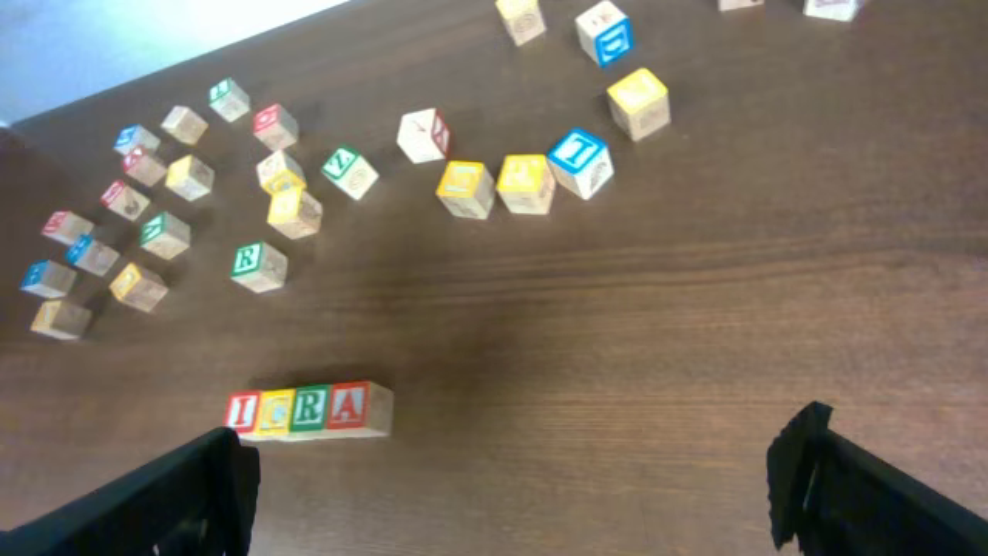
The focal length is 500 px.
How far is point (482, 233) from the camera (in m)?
0.381
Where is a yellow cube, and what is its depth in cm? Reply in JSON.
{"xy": [639, 93], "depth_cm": 34.6}
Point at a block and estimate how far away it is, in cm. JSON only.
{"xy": [581, 164], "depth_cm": 33.7}
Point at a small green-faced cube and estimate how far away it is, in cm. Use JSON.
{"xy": [348, 169], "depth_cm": 42.8}
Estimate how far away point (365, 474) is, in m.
0.332
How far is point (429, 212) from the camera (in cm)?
41.1
